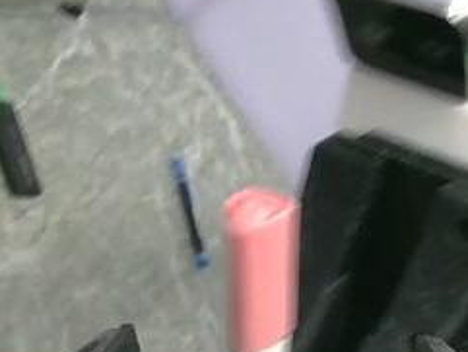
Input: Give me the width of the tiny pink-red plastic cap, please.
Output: approx. 0.5 in
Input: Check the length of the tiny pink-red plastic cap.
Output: approx. 1.2 in
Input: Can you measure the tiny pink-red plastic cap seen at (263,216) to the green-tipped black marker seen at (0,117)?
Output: approx. 18.6 in
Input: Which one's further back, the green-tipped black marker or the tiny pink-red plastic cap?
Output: the green-tipped black marker
